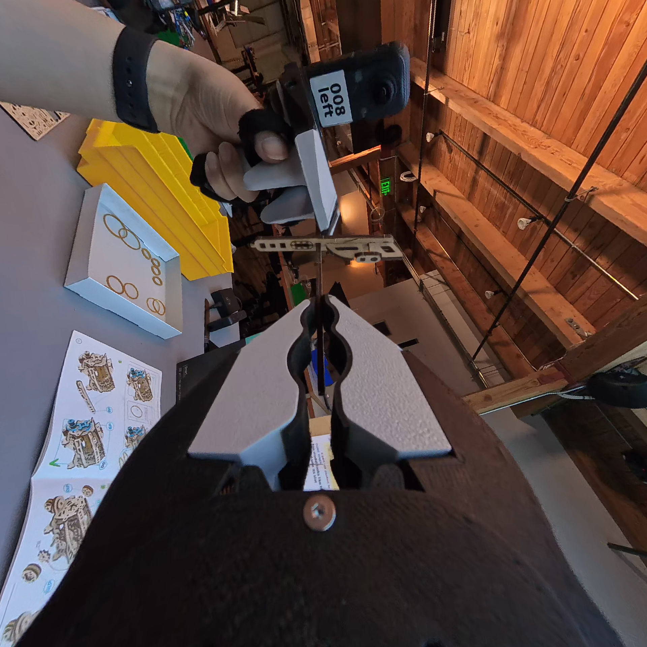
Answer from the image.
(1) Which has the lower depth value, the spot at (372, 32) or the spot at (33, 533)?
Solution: spot at (33, 533)
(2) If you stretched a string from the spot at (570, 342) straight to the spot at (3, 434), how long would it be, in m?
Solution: 3.65
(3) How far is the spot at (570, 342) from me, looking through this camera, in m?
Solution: 2.67
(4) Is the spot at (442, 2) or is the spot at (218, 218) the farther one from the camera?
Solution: spot at (442, 2)
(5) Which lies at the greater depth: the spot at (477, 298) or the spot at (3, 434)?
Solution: spot at (477, 298)
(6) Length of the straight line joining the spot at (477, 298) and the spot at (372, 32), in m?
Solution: 4.17
